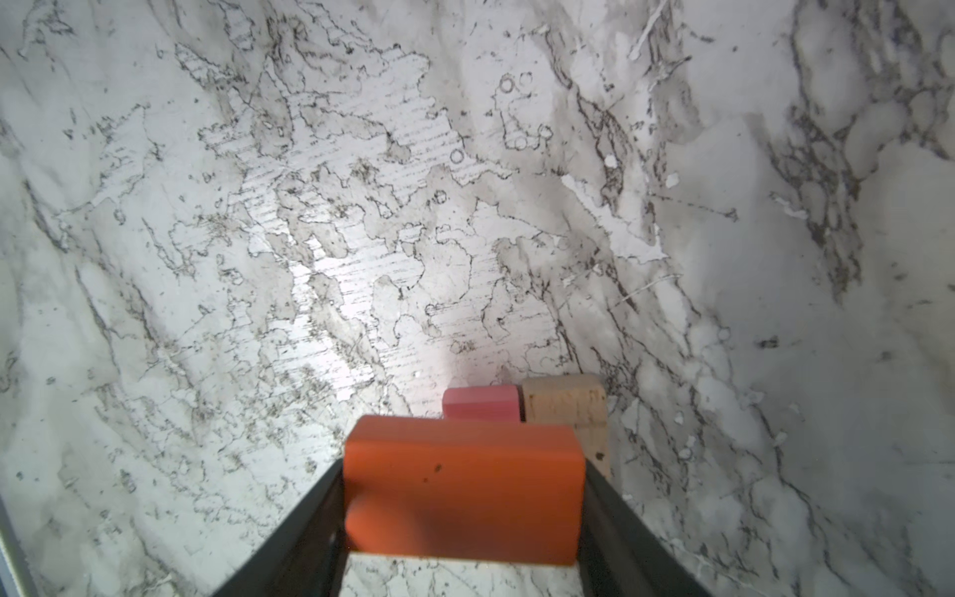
If you set aside whichever of the pink block at [492, 403] and the orange block at [472, 490] is farther from the camera, is the orange block at [472, 490] what remains?
Answer:
Yes.
Subtracting the camera distance of the pink block at [492, 403] from that of the orange block at [472, 490], is the result negative or positive?
Answer:
Negative.
